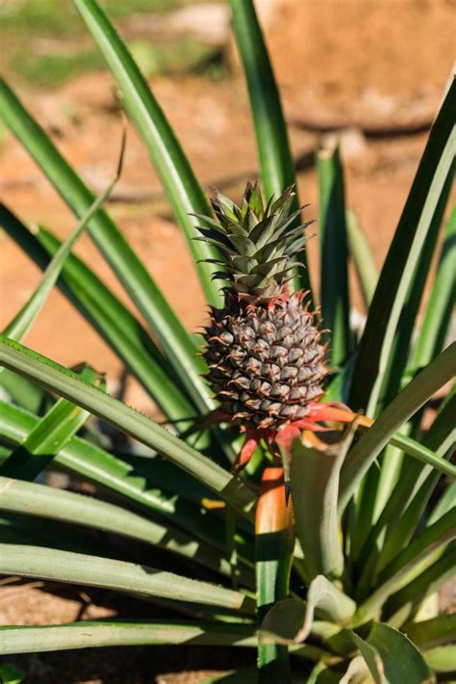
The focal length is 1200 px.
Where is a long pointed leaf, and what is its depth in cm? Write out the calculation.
Position in the image: (334, 256)
Opposite edges: (326, 150), (338, 364)
Apparent size = sqrt((338 - 326)**2 + (364 - 150)**2) = 214 px
Real size ~ 19.3 cm
Distance = focal length * real size / apparent size = 1200 * 19.3 / 214 = 108.2 cm
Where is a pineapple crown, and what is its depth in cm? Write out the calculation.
Position in the image: (254, 242)
Opposite edges: (247, 183), (263, 300)
Apparent size = sqrt((263 - 247)**2 + (300 - 183)**2) = 118 px
Real size ~ 8.1 cm
Distance = focal length * real size / apparent size = 1200 * 8.1 / 118 = 82.4 cm
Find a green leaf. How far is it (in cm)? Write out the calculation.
Position in the image: (413, 303)
Opposite edges: (384, 404), (451, 169)
Apparent size = sqrt((451 - 384)**2 + (404 - 169)**2) = 244 px
Real size ~ 20.2 cm
Distance = focal length * real size / apparent size = 1200 * 20.2 / 244 = 99.3 cm
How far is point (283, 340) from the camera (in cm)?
84.5
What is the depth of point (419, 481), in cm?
88.2
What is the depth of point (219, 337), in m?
0.848
